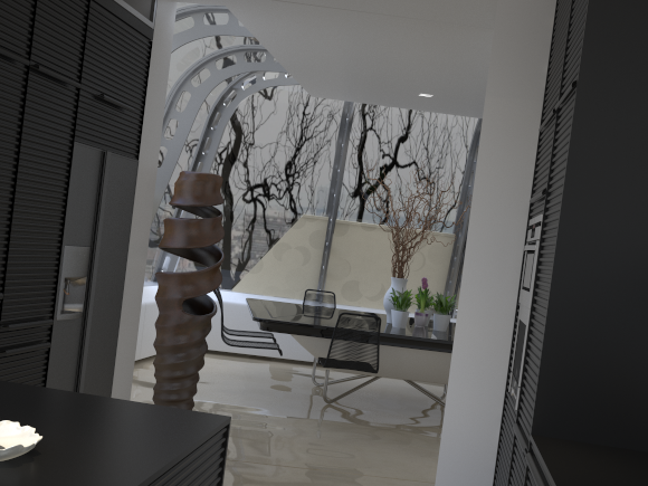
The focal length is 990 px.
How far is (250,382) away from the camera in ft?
31.5

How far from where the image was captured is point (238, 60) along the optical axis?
383 inches

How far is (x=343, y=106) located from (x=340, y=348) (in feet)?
12.1

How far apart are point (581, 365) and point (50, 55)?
289 cm

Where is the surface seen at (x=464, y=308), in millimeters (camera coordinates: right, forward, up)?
(685, 4907, -324)

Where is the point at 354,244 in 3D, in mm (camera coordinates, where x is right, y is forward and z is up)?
(360, 11807, -15)

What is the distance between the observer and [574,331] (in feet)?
11.4

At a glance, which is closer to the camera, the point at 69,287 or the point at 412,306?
the point at 69,287

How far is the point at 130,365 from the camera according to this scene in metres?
6.49

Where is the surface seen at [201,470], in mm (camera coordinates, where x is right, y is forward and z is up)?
(-346, 2770, -645)

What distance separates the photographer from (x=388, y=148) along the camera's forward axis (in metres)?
11.6

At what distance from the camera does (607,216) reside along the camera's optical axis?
3.46 metres

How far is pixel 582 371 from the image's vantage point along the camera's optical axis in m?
3.46

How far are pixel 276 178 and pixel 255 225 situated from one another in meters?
0.62

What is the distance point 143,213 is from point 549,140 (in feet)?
9.75

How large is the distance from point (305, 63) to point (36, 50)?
12.9ft

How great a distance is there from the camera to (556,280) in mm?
3471

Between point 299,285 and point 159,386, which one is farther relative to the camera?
point 299,285

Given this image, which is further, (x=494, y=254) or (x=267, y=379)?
(x=267, y=379)

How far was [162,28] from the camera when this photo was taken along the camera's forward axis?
635 cm

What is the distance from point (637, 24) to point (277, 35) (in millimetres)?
4154

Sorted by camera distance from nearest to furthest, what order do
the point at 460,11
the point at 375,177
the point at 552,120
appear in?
the point at 552,120 < the point at 460,11 < the point at 375,177

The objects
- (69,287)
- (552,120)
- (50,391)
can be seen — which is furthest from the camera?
(69,287)
